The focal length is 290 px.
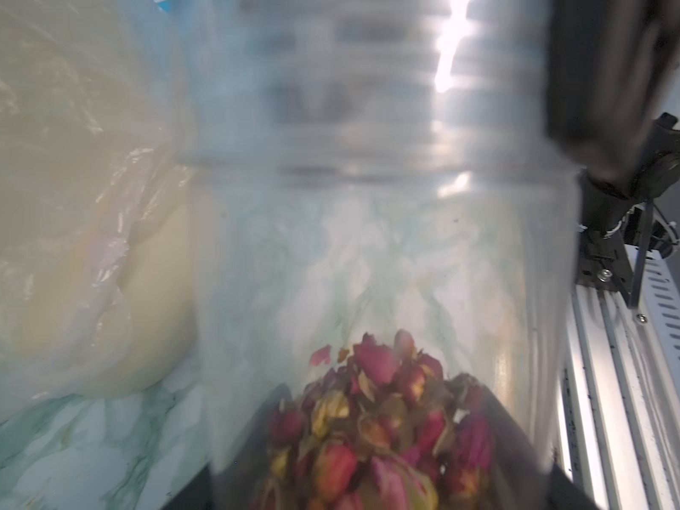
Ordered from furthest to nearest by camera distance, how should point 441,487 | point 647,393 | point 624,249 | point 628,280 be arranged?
point 624,249, point 628,280, point 647,393, point 441,487

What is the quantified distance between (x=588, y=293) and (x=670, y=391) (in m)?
0.102

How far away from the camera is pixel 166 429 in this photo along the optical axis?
275mm

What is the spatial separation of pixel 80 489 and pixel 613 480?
1.365 ft

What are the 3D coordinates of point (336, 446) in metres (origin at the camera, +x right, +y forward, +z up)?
(0.000, 0.072, -0.043)

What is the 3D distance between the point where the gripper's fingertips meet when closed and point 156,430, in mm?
262

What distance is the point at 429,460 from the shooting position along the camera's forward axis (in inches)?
2.54

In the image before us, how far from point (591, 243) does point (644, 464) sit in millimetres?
210

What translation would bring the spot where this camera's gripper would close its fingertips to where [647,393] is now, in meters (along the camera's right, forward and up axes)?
(0.270, 0.137, -0.075)

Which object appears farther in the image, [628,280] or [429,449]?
[628,280]

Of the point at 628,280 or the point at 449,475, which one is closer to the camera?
the point at 449,475

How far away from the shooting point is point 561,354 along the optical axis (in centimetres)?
27.0

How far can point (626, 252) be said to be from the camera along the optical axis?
0.300 meters

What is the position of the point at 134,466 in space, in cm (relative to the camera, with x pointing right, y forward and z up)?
(-16.3, 26.3, -15.8)

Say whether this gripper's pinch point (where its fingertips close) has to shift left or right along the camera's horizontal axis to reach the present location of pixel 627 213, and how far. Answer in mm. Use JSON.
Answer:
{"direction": "right", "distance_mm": 323}

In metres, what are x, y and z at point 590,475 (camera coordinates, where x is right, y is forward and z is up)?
(0.200, 0.212, -0.165)

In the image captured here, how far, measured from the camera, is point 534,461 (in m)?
0.051

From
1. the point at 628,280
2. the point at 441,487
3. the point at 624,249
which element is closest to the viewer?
the point at 441,487

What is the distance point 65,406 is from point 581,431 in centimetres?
45.6

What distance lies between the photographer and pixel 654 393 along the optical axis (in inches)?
9.20

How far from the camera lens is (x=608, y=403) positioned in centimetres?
23.6

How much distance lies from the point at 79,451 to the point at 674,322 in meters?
0.570

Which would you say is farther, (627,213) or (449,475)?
(627,213)

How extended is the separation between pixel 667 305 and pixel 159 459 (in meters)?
0.514

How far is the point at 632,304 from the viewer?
26.2cm

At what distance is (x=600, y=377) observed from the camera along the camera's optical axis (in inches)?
9.76

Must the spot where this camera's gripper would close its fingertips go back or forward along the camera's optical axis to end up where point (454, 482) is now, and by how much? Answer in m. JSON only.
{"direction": "back", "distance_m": 0.038}
